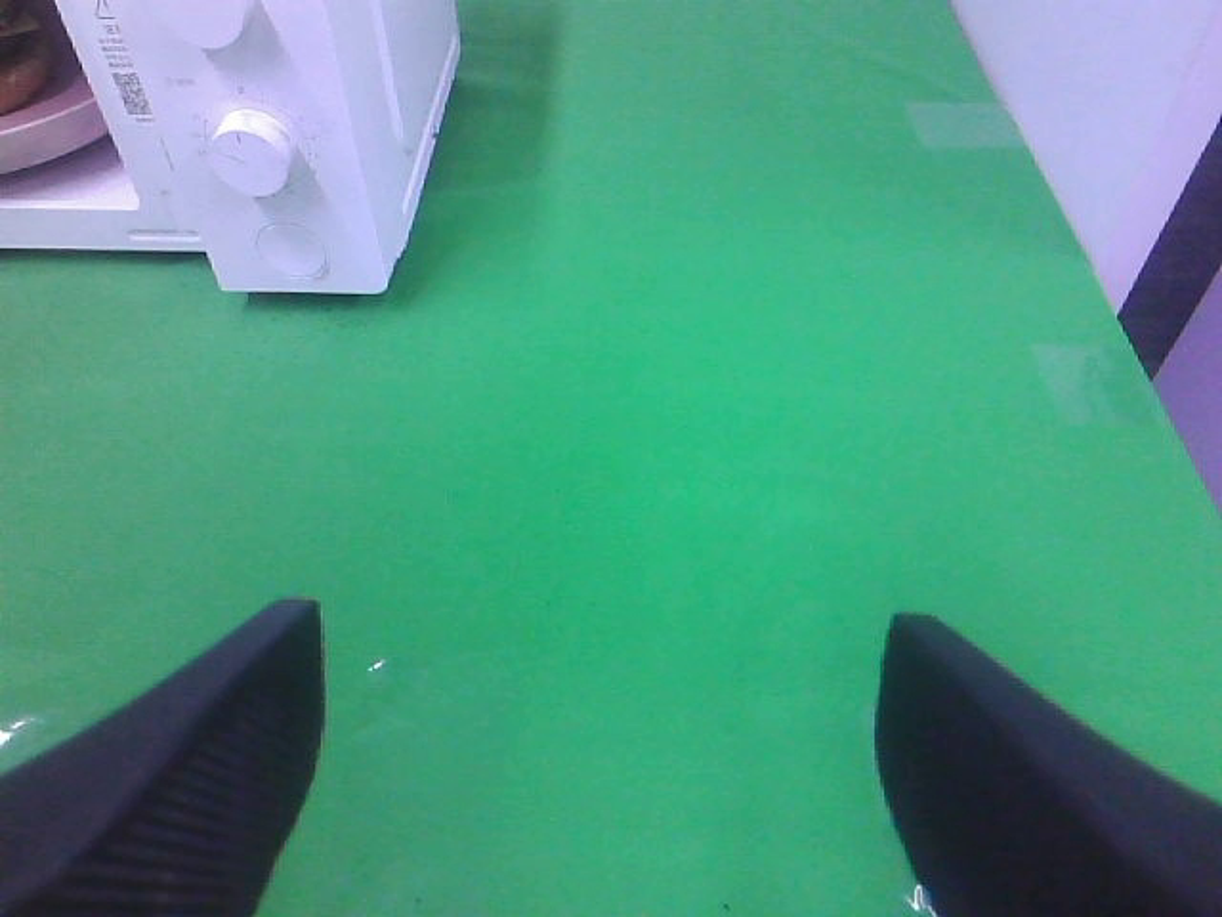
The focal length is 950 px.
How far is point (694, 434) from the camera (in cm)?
47.1
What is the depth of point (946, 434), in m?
0.469
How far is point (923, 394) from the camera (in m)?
0.488
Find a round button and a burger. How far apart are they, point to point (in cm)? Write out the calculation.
Round button: pixel (252, 151), depth ≈ 44.9 cm
Burger: pixel (23, 39), depth ≈ 56.2 cm
Gap in the image plane ≈ 20.1 cm
Depth gap = 56.2 - 44.9 = 11.3 cm
Straight-line distance = sqrt(gap in the image plane^2 + depth gap^2) = sqrt(20.1^2 + 11.3^2) = 23.1 cm
